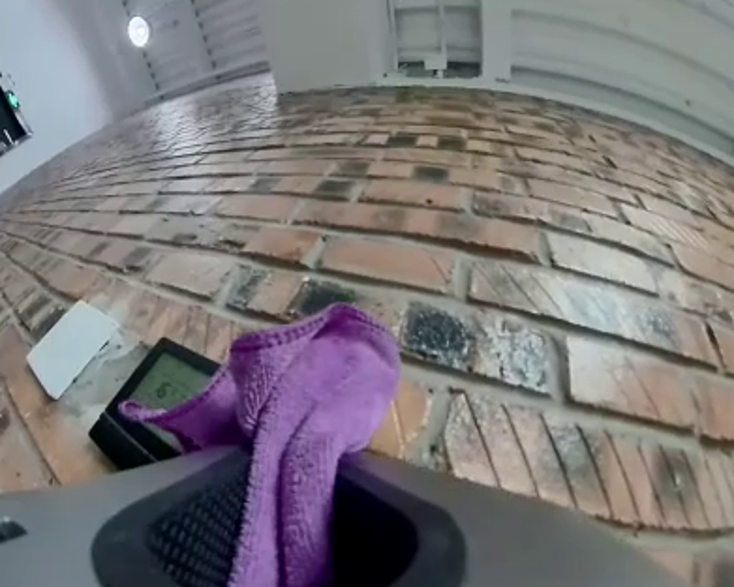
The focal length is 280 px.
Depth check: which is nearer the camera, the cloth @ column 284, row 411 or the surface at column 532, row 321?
The cloth @ column 284, row 411.

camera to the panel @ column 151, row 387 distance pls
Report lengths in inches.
Approx. 5.5 inches.

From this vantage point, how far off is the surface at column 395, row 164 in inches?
Approx. 14.9 inches.

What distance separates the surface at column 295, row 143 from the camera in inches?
Approx. 18.9 inches.

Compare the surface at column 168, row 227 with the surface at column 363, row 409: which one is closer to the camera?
The surface at column 363, row 409.

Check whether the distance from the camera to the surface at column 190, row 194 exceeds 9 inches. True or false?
True.

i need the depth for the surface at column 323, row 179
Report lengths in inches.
Approx. 14.0 inches.

